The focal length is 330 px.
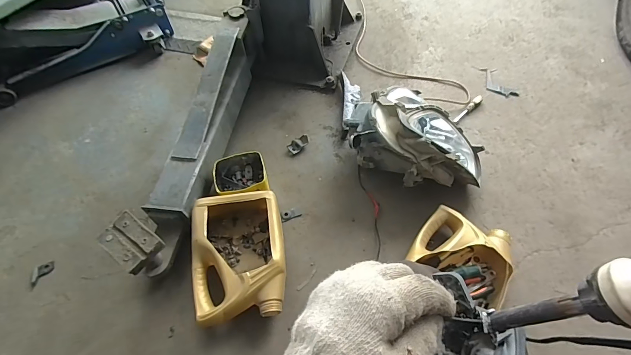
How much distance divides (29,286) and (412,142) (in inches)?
39.49

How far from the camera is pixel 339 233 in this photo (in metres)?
0.860

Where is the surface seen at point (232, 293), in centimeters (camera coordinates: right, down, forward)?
(-17.5, 24.4, 69.0)

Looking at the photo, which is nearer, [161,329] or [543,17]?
[161,329]

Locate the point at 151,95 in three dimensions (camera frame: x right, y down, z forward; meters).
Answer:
(-0.610, -0.307, 1.220)

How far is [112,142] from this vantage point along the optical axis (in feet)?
3.516

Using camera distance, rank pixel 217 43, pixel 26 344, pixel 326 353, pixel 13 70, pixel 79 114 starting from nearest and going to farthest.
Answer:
pixel 326 353 → pixel 26 344 → pixel 217 43 → pixel 79 114 → pixel 13 70

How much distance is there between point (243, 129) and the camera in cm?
108.3

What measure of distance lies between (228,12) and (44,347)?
105.7cm

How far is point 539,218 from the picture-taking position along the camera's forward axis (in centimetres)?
85.5

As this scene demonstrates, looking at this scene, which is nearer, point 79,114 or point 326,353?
point 326,353

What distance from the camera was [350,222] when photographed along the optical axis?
874mm

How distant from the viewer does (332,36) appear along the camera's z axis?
130.6 cm

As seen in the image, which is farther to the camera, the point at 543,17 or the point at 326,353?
the point at 543,17

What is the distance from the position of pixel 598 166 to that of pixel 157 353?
125.4cm

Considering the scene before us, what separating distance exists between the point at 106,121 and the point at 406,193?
3.412ft

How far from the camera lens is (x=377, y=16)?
1.459 m

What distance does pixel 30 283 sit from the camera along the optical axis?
0.808 meters

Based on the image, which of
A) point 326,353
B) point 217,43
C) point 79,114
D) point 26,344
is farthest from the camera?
point 79,114

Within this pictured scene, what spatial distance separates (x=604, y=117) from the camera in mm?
1064

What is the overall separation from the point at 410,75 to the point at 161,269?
1.029 meters

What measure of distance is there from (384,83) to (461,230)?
646mm

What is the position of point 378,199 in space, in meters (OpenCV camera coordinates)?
(0.175, 0.060, 0.907)
